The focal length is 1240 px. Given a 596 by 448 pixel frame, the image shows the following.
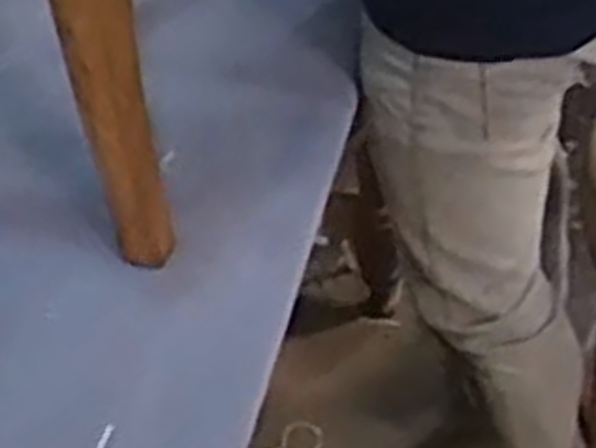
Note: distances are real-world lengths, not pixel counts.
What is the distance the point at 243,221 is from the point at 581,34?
13.73 inches

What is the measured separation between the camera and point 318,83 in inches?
41.90

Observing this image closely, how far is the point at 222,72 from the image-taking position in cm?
110.8

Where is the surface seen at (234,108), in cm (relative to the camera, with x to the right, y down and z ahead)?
(-5.4, -9.8, 105.1)

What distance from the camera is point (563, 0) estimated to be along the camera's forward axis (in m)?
0.99

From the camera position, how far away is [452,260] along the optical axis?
1.14 metres

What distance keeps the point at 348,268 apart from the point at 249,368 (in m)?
1.10

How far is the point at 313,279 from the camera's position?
1.94 m

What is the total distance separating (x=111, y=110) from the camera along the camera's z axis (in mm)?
829

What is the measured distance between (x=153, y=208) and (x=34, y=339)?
0.12 metres

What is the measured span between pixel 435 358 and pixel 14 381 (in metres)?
0.87

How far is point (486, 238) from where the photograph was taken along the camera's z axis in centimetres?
111.9

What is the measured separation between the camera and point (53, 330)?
2.798ft

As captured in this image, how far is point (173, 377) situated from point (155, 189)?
0.14 metres

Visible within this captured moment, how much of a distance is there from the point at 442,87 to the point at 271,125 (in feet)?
0.48

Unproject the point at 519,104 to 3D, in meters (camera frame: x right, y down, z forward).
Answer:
(0.177, -0.096, 1.002)

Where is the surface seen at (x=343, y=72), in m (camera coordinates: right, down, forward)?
(0.038, -0.130, 1.062)

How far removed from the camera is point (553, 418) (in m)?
1.32
